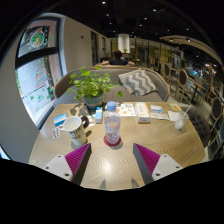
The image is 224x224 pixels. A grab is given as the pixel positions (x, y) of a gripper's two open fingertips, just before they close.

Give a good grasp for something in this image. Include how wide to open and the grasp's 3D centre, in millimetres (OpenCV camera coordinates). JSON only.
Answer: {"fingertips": [[94, 117], [104, 116]], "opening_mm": 69, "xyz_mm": [-83, 34, 551]}

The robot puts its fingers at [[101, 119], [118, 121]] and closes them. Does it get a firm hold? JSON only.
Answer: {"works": false, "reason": "misses"}

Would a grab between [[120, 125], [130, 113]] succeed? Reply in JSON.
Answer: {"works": false, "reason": "misses"}

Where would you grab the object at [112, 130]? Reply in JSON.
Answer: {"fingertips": [[103, 112], [119, 110]]}

